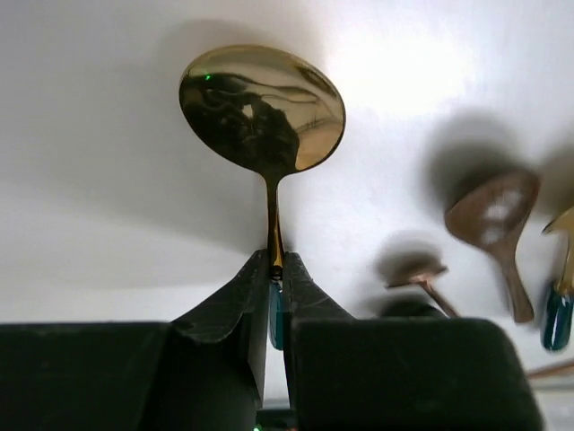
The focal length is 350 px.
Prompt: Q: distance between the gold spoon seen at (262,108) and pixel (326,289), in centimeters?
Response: approx. 11.4 centimeters

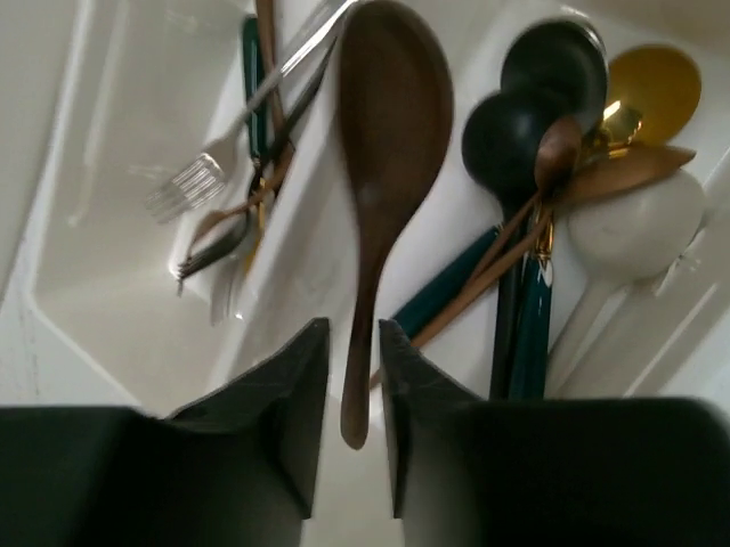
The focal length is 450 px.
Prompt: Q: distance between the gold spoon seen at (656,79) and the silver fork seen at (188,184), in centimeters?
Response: approx. 25.0 centimeters

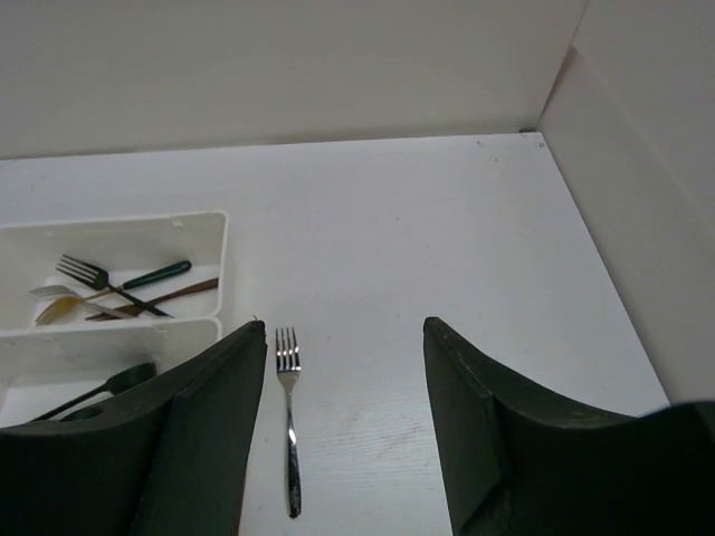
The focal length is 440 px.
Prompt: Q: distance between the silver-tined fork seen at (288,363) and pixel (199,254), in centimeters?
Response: approx. 18.4 centimeters

